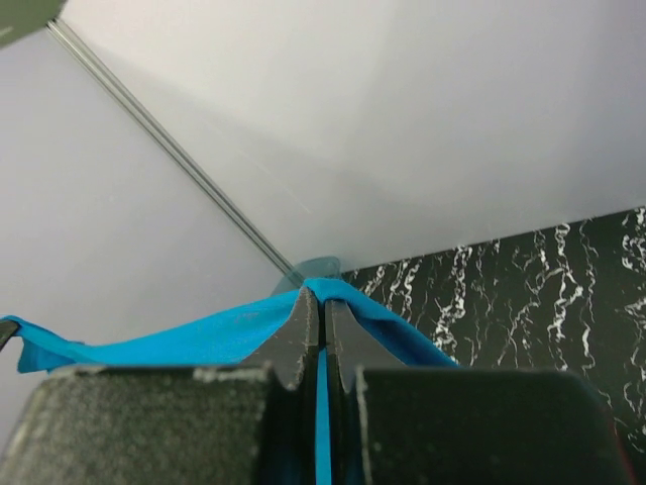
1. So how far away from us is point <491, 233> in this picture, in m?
The camera is 0.901 m from point <491, 233>.
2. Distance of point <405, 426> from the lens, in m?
The camera is 0.031 m from point <405, 426>.
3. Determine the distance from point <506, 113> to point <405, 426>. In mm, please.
Roughly 772 mm.
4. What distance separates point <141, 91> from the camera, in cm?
Depth: 94.5 cm.
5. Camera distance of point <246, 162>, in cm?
It's 100.1 cm away.
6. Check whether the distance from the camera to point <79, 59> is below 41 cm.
no
